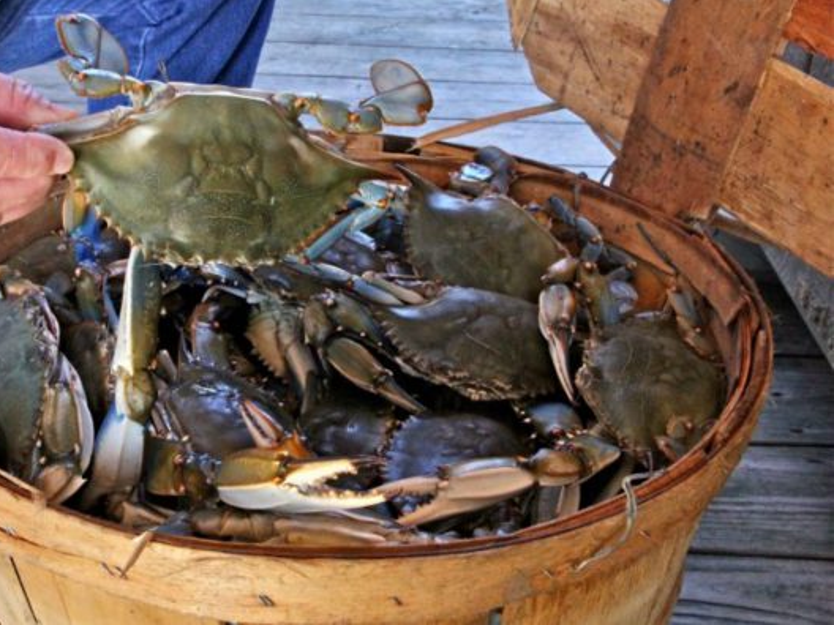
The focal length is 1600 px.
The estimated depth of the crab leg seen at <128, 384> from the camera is 778 mm.
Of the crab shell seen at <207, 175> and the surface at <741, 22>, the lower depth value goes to the crab shell seen at <207, 175>.
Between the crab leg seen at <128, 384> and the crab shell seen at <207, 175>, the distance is 114 mm.
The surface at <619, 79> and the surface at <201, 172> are 421 mm apart.
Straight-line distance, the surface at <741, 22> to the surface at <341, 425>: 330 mm.
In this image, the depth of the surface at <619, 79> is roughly 1059 mm.
